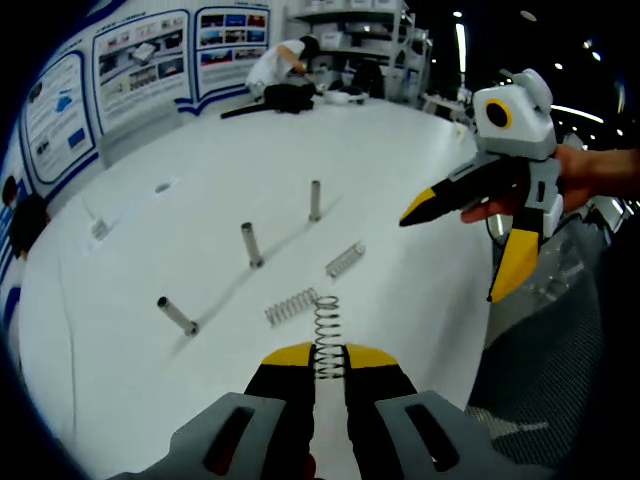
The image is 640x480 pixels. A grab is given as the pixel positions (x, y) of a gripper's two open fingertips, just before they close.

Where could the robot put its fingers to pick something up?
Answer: [[230, 256], [273, 238]]

